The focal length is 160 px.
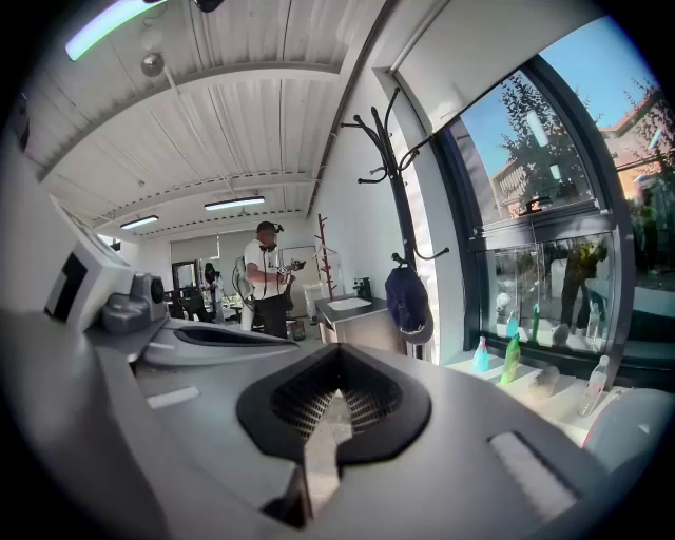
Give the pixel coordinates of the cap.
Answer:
(407, 300)

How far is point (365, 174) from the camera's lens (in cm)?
117.1

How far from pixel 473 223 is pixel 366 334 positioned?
85.4cm

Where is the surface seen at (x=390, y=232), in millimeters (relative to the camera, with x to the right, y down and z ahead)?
(325, -223, 984)

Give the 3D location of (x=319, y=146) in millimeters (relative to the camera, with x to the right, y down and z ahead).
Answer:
(-275, -1590, 1785)

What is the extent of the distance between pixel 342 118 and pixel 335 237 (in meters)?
1.459

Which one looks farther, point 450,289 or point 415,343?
point 450,289

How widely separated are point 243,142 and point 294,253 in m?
2.549

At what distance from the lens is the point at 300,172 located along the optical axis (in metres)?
2.545

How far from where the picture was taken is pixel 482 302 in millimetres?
745

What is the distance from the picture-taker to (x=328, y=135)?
1613mm

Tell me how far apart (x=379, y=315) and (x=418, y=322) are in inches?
19.44

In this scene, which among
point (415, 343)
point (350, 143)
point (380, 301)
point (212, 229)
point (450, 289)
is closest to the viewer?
point (415, 343)

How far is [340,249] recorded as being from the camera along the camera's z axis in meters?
1.974

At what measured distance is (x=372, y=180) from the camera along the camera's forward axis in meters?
0.547

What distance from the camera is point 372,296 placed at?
51.14 inches

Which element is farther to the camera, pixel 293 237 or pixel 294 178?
pixel 293 237

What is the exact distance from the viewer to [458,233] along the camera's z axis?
727 mm
